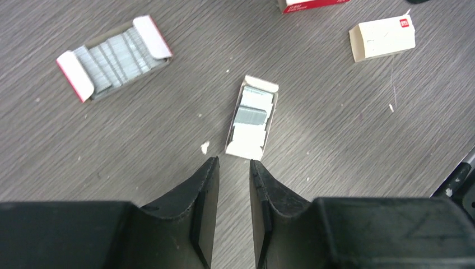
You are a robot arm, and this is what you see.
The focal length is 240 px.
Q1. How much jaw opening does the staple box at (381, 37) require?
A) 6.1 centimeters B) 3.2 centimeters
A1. B

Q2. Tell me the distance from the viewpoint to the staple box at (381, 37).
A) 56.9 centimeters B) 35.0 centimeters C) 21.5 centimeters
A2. C

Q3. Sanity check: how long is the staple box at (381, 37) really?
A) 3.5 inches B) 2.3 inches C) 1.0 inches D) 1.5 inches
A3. B

